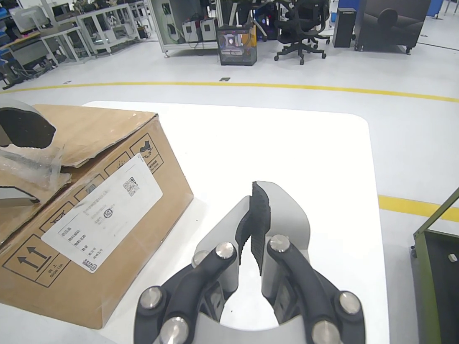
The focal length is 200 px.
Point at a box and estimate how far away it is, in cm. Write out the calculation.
Pixel: (91, 219)
Edge pixels: (49, 316), (129, 111)
Span in the image = √((129 - 49)² + (316 - 111)²) = 220 px
Real span ≈ 24.8 cm
Distance = focal length · real span / span in the image = 200 · 24.8 / 220 = 22.5 cm
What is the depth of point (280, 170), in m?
0.406
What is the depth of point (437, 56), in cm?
259.4
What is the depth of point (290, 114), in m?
0.543
